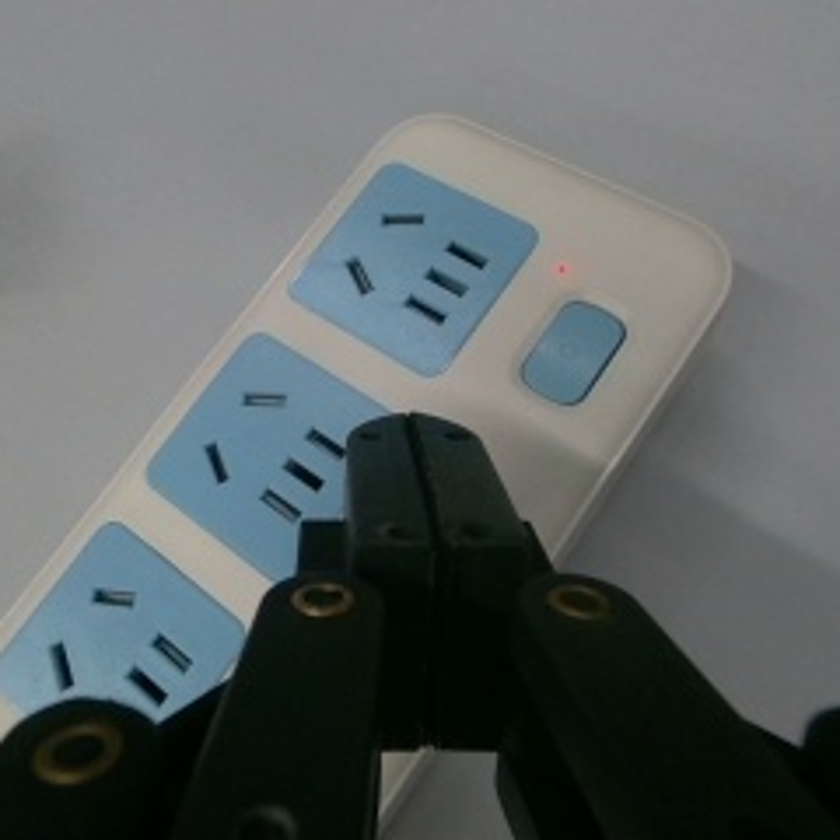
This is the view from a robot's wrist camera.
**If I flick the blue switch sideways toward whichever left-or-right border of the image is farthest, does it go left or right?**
left

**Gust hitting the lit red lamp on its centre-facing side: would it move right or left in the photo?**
right

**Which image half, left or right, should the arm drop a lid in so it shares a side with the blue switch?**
right

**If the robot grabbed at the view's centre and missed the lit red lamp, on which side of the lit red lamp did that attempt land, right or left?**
left

